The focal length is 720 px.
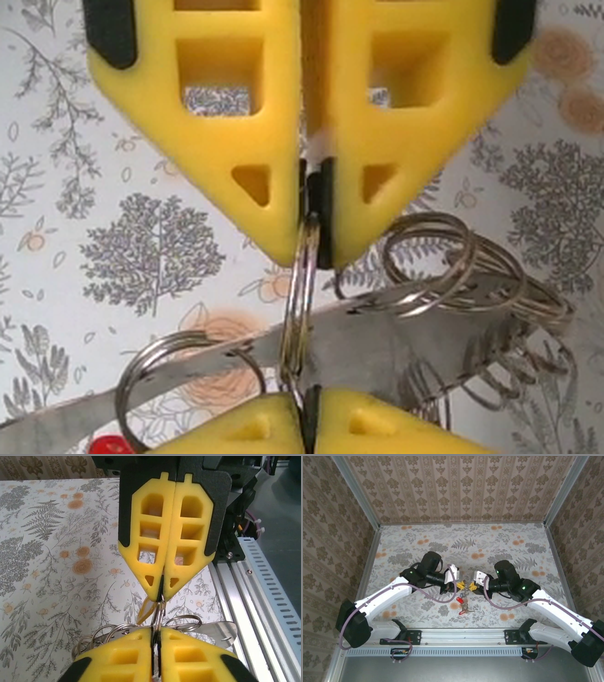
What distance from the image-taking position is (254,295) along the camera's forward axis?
1.052ft

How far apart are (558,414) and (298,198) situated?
0.249 metres

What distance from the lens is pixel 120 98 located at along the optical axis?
8.6 centimetres

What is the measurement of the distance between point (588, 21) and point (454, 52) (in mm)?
368

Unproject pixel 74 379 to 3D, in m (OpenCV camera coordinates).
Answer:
(-0.093, 0.062, 0.299)

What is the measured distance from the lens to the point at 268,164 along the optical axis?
0.092m

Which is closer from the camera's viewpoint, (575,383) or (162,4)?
(162,4)

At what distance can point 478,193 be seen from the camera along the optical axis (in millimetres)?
352

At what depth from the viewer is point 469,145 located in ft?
1.197

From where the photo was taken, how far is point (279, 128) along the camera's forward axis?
0.295 feet

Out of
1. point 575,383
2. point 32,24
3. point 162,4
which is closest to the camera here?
point 162,4

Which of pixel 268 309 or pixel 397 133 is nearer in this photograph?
pixel 397 133

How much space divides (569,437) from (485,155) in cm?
13.7

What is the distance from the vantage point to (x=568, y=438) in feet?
0.984

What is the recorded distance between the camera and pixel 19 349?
303 mm

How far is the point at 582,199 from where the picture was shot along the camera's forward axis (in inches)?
13.92

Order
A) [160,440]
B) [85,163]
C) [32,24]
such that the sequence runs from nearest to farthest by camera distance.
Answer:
[160,440]
[85,163]
[32,24]

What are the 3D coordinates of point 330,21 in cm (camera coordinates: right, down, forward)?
(0.4, -2.6, 8.9)

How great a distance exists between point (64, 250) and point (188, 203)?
5.9 centimetres

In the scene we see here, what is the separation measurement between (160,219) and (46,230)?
0.170ft

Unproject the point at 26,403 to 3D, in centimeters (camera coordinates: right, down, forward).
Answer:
(-11.0, 7.0, 29.3)

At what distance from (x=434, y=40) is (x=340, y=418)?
0.156 ft

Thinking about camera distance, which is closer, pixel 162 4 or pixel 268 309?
pixel 162 4
